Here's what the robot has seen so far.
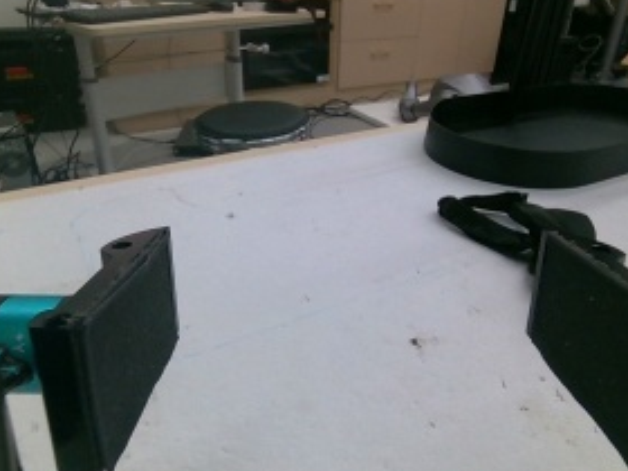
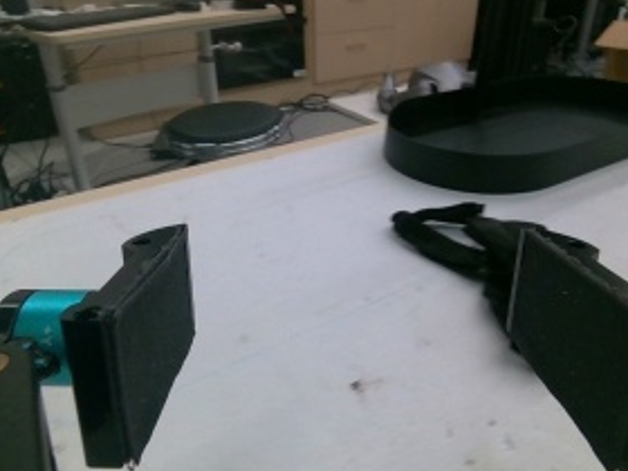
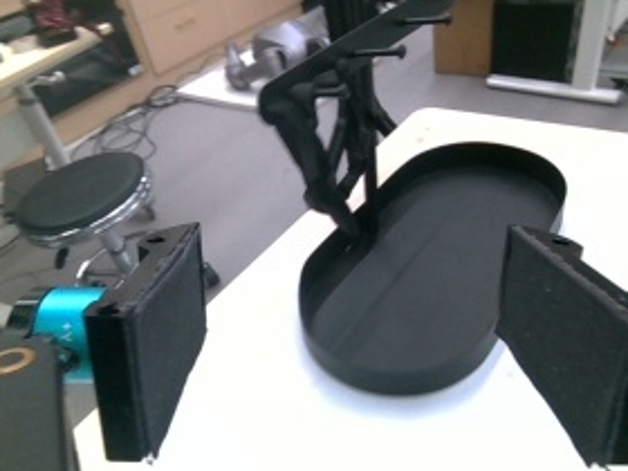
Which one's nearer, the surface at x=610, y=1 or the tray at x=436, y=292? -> the tray at x=436, y=292
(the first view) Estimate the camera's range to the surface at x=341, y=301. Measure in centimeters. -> roughly 24.3 cm
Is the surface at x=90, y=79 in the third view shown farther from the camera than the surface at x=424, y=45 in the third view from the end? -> no
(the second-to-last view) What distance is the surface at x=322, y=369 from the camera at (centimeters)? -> roughly 20.8 cm
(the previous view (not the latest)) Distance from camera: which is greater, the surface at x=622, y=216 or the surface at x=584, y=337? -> the surface at x=622, y=216
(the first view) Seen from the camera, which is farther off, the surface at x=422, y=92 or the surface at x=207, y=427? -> the surface at x=422, y=92
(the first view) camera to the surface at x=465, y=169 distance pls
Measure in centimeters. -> roughly 38.4 cm
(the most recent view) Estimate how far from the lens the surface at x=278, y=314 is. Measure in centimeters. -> roughly 40.2 cm
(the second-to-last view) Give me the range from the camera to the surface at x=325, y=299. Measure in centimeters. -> roughly 24.9 cm
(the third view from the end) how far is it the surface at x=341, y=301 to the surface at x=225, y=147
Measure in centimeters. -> roughly 99.8 cm
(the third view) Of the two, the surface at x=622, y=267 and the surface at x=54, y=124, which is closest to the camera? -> the surface at x=622, y=267
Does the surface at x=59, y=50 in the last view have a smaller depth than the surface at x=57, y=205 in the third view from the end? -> no
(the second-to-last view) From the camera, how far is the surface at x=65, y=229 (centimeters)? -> roughly 31.7 cm
